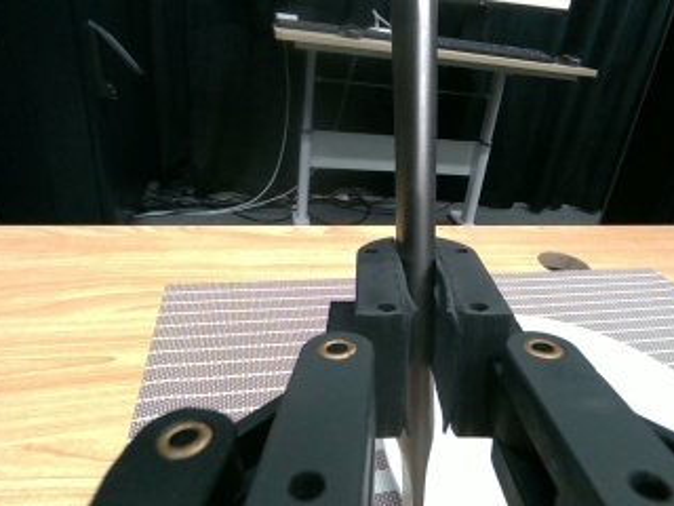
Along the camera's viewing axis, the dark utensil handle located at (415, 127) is 9.1 cm out.
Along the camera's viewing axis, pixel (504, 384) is 7.0 cm out.
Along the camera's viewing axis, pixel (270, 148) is 191.7 cm out.
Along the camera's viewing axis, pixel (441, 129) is 192.5 cm out.
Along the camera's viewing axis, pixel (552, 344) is 7.1 cm out.
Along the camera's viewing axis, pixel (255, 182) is 198.4 cm out.
